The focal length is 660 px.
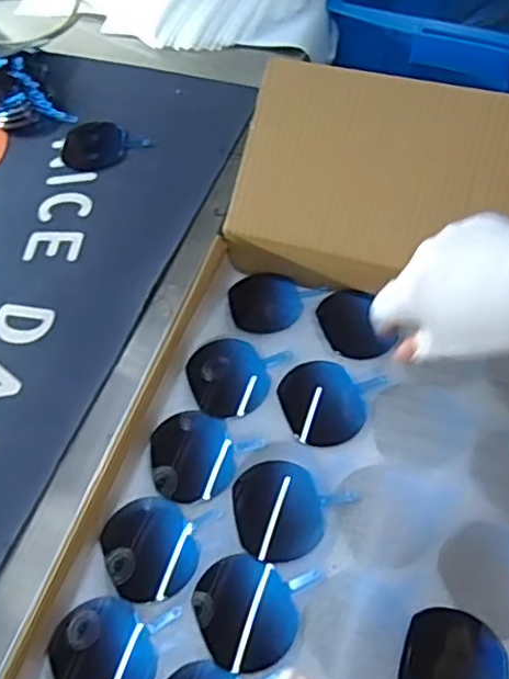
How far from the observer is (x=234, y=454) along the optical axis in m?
0.465

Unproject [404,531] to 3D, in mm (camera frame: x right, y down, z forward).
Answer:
(94, 120, 435)

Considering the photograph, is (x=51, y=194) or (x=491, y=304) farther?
(x=51, y=194)

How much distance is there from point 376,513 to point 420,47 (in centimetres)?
47.1

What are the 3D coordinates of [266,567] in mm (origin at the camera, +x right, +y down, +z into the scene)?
(7, 140, 426)

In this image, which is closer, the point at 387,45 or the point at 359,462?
the point at 359,462

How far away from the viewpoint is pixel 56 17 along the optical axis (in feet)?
2.356

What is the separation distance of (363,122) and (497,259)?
192mm

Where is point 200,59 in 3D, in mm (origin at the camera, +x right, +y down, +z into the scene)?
(-56, -290, 661)

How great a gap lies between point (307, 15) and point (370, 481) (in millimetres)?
476

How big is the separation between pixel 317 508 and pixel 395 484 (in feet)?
0.177

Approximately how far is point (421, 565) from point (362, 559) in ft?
0.117

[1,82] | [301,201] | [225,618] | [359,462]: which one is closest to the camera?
[225,618]

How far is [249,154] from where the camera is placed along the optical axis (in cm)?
52.1

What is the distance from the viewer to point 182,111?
1.960 feet

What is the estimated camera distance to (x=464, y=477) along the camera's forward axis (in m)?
0.448

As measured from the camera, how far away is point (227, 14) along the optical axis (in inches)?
25.22

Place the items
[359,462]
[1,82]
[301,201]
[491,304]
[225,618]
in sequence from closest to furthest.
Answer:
[491,304] < [225,618] < [359,462] < [301,201] < [1,82]

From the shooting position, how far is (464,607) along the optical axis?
16.22 inches

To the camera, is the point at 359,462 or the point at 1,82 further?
the point at 1,82

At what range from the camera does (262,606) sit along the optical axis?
0.418 meters

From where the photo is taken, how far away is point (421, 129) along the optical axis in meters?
0.499

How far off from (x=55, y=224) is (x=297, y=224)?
0.199 m
